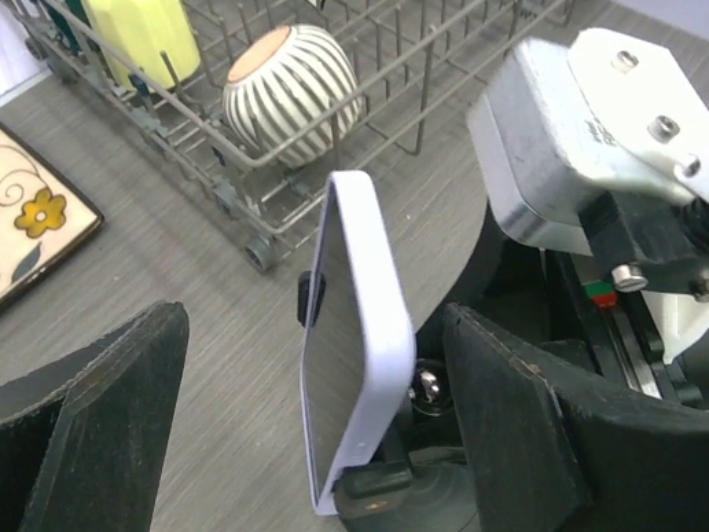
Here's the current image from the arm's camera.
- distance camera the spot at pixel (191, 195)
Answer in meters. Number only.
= 0.478
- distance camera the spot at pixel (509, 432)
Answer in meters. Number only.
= 0.104
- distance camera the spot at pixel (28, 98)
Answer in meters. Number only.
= 0.542
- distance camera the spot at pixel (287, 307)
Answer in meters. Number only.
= 0.424
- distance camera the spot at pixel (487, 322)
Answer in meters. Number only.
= 0.129
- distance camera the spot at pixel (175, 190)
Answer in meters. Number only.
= 0.481
